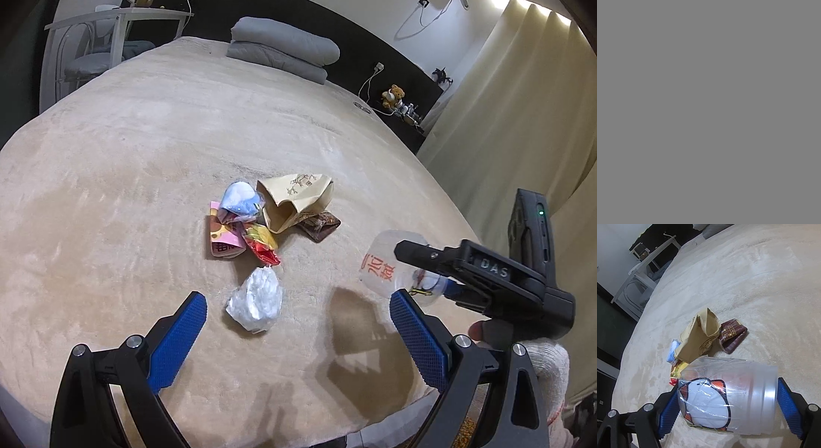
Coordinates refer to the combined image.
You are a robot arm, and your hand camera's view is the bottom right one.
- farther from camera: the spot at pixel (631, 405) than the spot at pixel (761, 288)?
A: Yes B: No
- A
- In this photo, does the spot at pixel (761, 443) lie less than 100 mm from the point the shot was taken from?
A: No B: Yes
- A
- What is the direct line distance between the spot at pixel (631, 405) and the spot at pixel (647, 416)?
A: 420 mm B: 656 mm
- A
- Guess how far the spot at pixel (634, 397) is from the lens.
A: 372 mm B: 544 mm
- A
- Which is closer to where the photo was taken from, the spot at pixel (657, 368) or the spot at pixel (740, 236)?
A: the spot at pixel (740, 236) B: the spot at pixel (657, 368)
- B
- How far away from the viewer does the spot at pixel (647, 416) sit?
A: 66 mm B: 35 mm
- A
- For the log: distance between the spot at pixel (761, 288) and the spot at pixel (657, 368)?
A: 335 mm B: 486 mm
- A
